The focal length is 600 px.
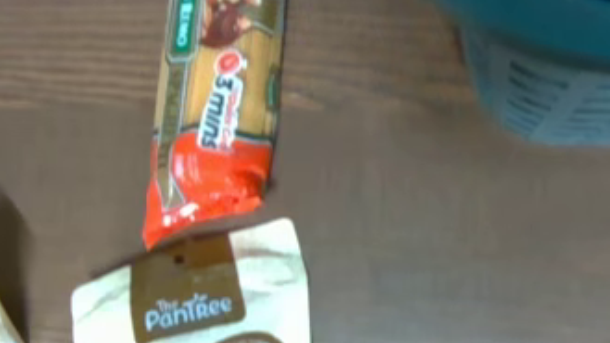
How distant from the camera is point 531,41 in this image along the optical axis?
0.133m

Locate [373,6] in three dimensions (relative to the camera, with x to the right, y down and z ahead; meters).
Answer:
(0.051, -0.120, 0.442)

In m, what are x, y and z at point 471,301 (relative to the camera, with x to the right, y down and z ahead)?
(0.112, 0.087, 0.390)

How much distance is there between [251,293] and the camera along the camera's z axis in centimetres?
39.8

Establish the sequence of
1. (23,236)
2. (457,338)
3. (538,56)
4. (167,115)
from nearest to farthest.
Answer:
(538,56), (457,338), (167,115), (23,236)

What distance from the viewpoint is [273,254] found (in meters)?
0.416

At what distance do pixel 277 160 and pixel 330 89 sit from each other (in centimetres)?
6.3

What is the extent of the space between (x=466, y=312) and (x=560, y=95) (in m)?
0.204

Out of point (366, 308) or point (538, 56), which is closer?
point (538, 56)

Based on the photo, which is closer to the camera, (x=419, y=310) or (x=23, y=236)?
(x=419, y=310)

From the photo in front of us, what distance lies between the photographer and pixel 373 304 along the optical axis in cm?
40.3

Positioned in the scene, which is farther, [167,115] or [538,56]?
[167,115]

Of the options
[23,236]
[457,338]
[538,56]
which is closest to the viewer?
[538,56]

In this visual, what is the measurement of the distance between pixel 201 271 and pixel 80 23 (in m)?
0.222

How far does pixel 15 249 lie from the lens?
0.465m

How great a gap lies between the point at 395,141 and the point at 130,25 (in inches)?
8.74

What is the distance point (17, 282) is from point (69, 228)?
0.054 m

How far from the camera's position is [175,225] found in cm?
41.7

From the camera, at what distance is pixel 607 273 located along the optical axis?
37.4 cm

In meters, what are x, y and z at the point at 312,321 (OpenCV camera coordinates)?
(0.006, 0.103, 0.410)

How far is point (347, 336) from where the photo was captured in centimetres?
40.3

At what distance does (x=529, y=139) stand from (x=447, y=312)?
0.128 meters

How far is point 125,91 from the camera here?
47.0cm
